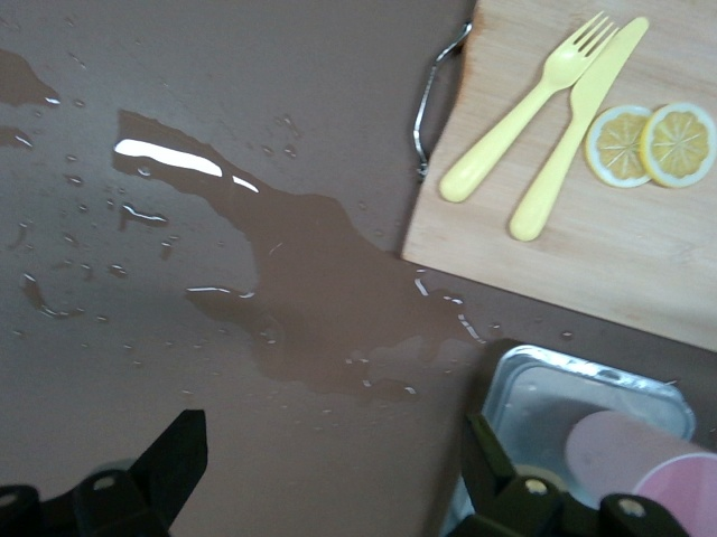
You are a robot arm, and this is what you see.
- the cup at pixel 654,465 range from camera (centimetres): 23
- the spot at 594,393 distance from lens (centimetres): 31
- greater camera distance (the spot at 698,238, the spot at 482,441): spot at 698,238
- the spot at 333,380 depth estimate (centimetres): 35
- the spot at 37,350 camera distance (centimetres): 34
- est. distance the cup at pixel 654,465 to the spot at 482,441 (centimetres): 16
